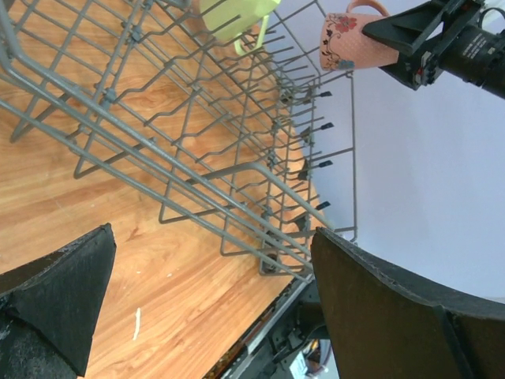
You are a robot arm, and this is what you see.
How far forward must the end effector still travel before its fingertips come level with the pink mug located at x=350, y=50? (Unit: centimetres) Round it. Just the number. 37
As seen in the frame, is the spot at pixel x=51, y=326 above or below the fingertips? below
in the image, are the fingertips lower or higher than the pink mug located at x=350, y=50 lower
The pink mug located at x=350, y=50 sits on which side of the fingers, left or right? right
